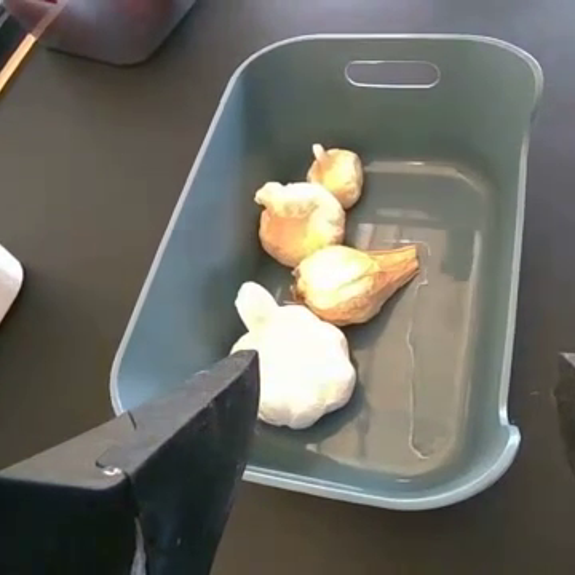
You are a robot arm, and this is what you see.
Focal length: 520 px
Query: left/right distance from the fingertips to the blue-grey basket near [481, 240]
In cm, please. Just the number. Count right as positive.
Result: +5.6
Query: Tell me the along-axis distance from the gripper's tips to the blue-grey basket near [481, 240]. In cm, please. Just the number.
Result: 17.2
